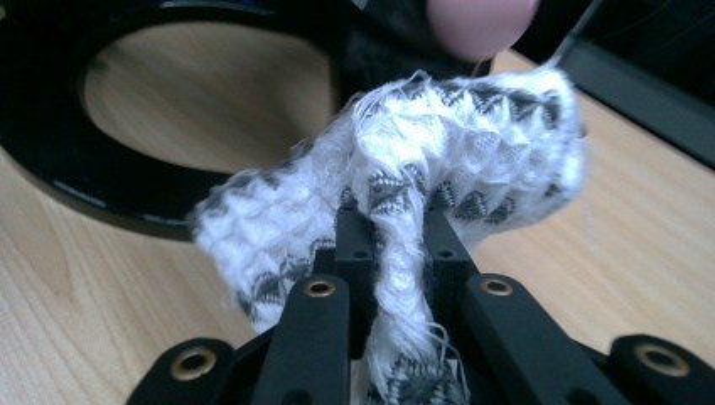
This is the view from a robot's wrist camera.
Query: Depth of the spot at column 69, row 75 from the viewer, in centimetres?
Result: 21.7 centimetres
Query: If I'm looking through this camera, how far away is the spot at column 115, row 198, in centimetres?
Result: 17.1 centimetres
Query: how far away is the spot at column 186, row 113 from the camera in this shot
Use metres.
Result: 0.234 metres
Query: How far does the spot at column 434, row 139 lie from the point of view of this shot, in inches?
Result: 3.6 inches
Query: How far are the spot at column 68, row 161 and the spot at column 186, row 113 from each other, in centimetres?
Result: 7.4 centimetres
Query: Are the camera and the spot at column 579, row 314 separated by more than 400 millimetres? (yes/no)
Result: no
